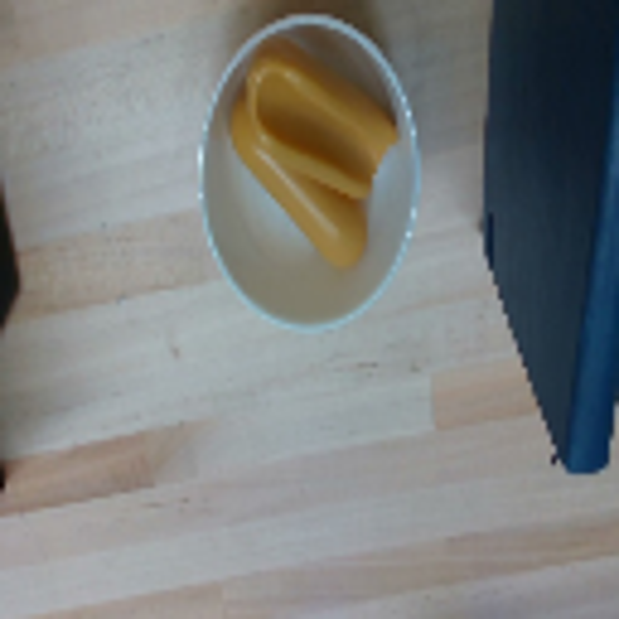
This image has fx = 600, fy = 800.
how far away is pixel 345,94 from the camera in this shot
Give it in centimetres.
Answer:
About 28.3 centimetres.
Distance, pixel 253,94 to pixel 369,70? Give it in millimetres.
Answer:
58 millimetres or so.
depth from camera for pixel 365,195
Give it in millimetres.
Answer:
Somewhere near 300 millimetres.
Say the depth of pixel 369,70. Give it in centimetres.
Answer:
28.8 centimetres, roughly.
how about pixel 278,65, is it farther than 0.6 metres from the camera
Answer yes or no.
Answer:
no
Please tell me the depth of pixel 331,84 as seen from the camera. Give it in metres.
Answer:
0.280 metres, roughly.
